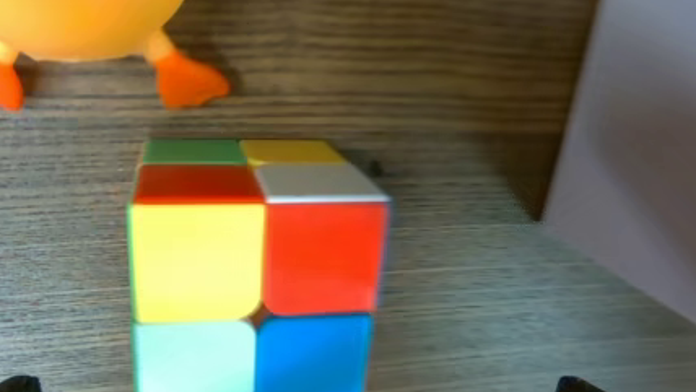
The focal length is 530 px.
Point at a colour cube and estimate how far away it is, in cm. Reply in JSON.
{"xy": [257, 223], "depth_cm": 10.0}
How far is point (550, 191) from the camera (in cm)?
16.8
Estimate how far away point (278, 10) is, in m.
0.134
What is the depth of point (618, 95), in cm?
13.9
